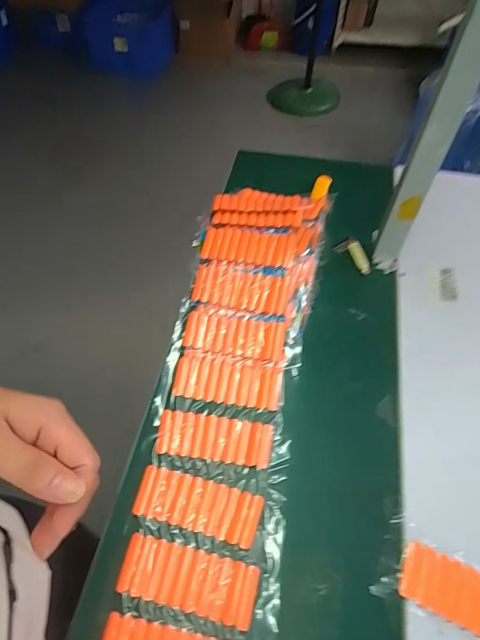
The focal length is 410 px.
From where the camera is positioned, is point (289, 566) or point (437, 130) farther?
point (437, 130)

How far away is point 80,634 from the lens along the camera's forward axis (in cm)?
38.7

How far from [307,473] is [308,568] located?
0.109 metres

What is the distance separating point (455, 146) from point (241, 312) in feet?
6.584

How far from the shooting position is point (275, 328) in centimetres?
63.9

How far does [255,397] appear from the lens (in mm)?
581

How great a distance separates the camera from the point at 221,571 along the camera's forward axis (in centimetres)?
43.8

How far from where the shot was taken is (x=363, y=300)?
70.5cm

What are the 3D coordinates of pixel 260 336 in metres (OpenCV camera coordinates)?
(0.031, 0.027, 0.634)

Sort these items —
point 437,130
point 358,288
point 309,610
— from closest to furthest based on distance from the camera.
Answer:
1. point 309,610
2. point 437,130
3. point 358,288

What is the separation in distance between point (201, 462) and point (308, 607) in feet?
0.663

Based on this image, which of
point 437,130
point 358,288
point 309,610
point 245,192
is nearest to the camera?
point 309,610

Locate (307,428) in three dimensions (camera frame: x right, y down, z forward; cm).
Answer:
(9.1, 14.9, 55.1)

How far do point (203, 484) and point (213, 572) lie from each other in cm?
10.2

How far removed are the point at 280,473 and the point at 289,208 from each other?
44.9 cm

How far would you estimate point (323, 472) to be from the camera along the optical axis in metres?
0.515

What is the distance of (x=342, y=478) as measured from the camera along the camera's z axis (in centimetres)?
50.9

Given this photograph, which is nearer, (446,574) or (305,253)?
(446,574)

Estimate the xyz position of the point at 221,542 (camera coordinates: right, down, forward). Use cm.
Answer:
(-2.2, 26.4, 45.7)

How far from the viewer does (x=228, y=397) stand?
58.2cm

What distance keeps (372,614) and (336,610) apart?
3.8 cm

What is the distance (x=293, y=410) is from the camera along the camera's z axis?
568mm

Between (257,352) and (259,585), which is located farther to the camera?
(257,352)
